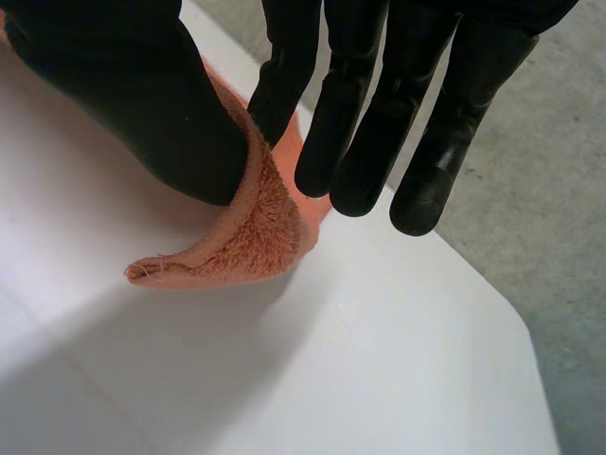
- What's the camera depth reading for the spot at pixel (x=580, y=375)? Measure in inches.
- About 23.8 in.
- Give me the range from the camera to the spot at pixel (x=408, y=316). Measure in inches.
- About 14.6 in.
- The spot at pixel (x=192, y=341): less than 4.9 in from camera?
- nope
- Tell me the distance from the viewpoint to the spot at pixel (x=335, y=404). Measure in inches.
- Approximately 9.3 in.
- How far is the spot at pixel (x=388, y=427) from where the picture was taken? Measure in inches.
- Around 9.9 in.
